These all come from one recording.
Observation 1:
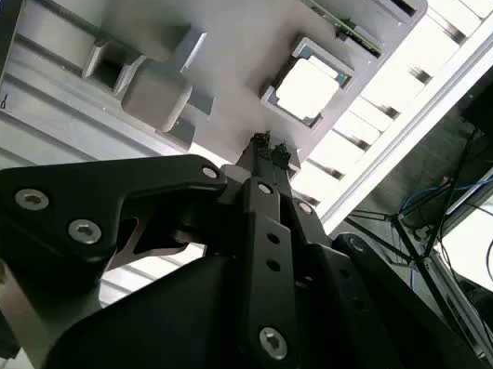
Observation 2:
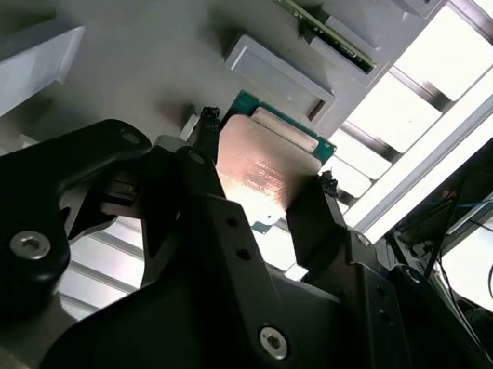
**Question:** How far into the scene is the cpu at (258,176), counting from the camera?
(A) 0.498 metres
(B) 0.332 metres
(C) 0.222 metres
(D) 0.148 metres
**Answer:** (D) 0.148 metres

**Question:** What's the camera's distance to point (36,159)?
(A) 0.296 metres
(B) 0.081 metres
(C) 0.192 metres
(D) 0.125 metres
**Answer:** (B) 0.081 metres

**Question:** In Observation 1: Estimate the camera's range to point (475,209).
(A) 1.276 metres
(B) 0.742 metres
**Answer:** (A) 1.276 metres

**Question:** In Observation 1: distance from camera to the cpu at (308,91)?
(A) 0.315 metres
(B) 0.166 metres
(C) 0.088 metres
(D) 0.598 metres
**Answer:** (A) 0.315 metres

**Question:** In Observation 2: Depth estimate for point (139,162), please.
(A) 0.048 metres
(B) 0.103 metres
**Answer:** (B) 0.103 metres

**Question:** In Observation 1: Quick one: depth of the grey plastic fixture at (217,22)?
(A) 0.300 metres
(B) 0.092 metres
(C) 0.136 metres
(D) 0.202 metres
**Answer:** (A) 0.300 metres

